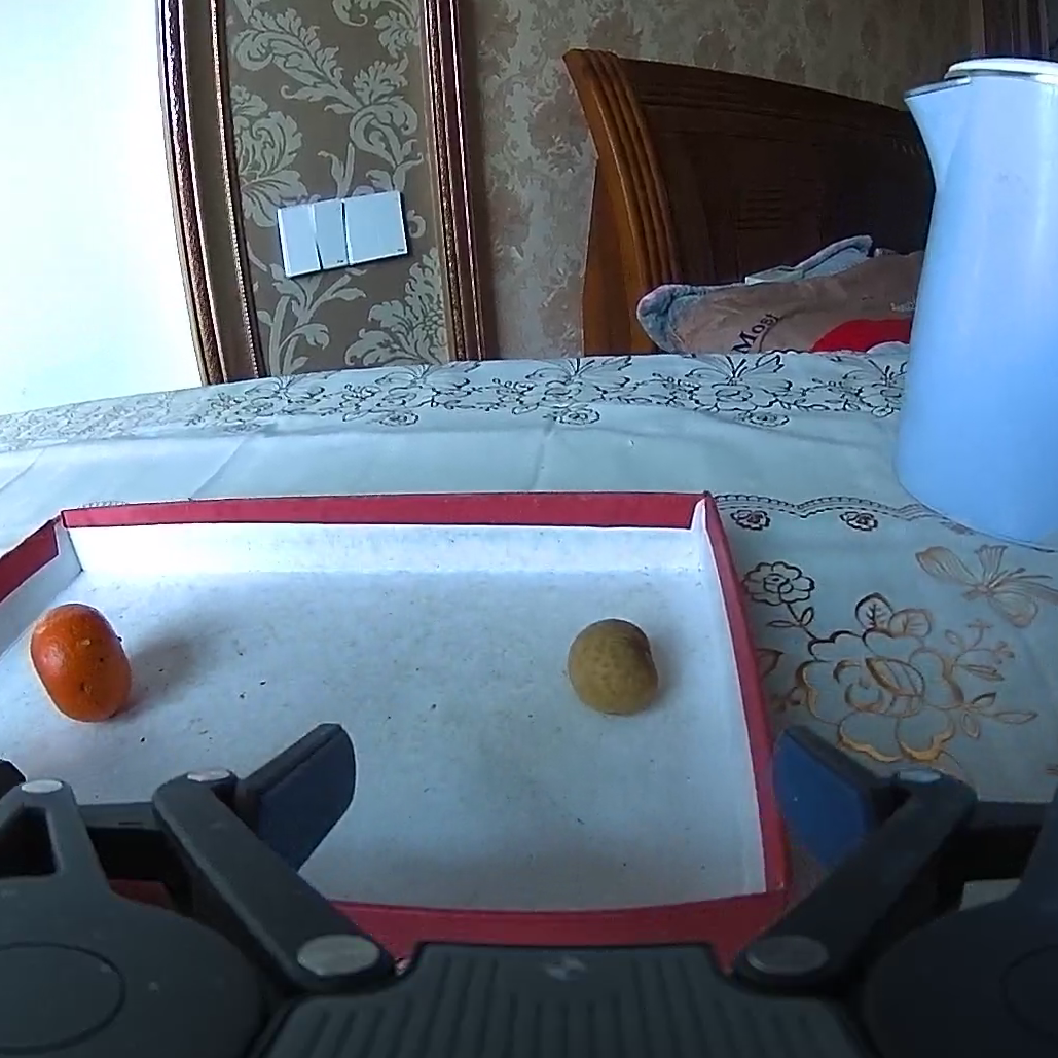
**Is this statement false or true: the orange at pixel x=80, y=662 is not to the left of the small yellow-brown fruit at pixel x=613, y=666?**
False.

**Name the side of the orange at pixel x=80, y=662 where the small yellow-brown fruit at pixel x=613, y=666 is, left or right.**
Right.

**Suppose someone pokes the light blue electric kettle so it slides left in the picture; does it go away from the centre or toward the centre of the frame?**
Toward the centre.

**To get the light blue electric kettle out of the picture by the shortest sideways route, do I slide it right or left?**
Right.

